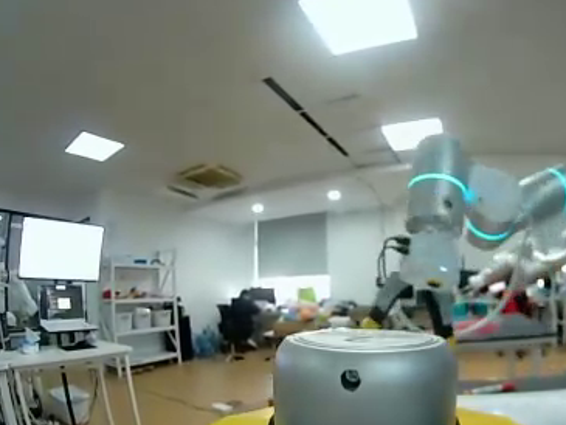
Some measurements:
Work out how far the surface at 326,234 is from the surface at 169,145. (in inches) roughly 120.2 in
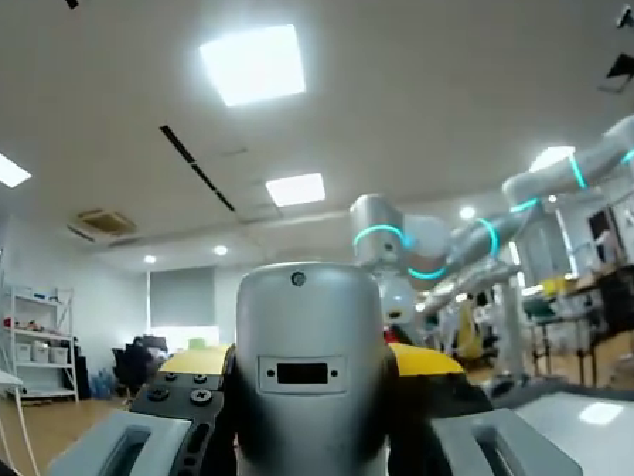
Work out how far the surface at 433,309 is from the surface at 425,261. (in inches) roughly 42.2 in
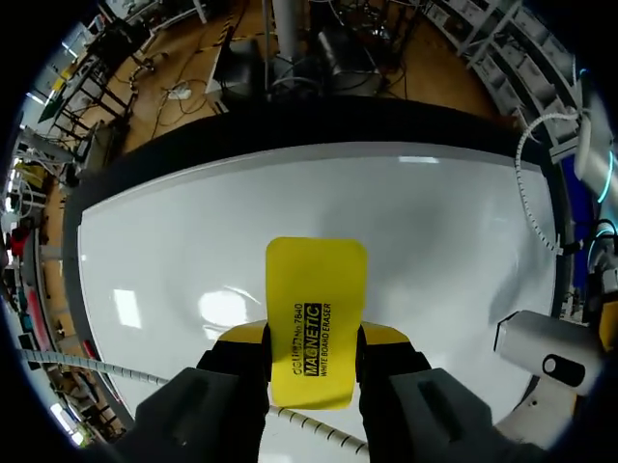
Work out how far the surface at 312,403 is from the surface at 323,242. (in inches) roughly 3.6 in
